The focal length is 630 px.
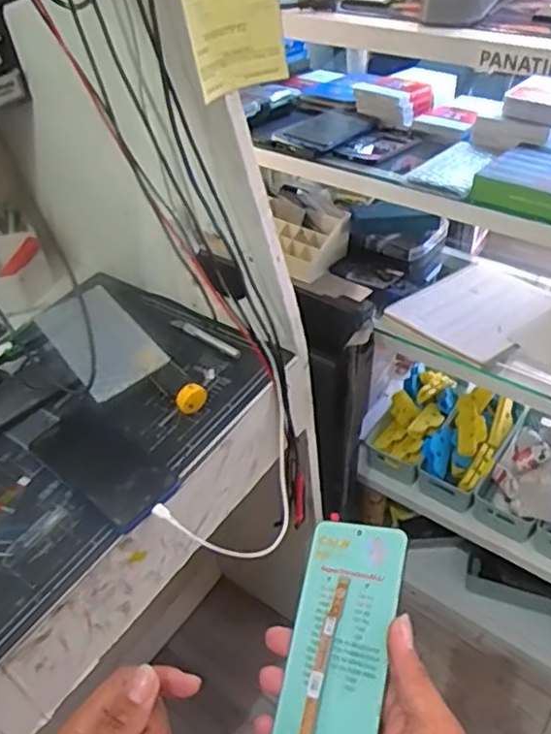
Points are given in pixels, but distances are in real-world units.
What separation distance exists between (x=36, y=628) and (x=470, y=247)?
1.292 m

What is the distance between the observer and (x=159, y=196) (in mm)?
593

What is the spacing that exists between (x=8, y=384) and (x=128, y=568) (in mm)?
248

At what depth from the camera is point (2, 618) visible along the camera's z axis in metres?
0.506

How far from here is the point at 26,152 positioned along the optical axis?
773 millimetres

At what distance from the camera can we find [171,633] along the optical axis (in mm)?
1179

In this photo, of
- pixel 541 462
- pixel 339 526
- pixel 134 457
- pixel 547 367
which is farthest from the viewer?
pixel 541 462

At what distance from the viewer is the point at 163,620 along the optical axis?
1144mm

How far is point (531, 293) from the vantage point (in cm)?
104.6

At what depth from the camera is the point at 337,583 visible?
1.406 ft

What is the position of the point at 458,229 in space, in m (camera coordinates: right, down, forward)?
(0.423, -0.319, 1.465)

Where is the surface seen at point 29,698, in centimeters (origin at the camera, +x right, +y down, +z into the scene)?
(-20.3, 27.3, 52.6)

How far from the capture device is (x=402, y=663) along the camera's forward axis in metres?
0.375

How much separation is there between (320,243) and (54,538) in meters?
0.690

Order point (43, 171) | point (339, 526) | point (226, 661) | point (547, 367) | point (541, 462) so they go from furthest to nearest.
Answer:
point (226, 661) → point (541, 462) → point (547, 367) → point (43, 171) → point (339, 526)

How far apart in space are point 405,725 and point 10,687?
0.321 metres

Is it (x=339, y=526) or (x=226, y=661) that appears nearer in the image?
(x=339, y=526)

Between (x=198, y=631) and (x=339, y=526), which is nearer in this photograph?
(x=339, y=526)

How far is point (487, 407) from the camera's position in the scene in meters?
1.129

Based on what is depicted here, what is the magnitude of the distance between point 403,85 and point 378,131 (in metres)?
0.111

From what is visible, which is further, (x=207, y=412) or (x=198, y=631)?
(x=198, y=631)

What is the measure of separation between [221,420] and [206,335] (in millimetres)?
124

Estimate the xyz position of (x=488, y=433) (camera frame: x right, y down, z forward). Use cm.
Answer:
(36.6, 11.5, 109.2)
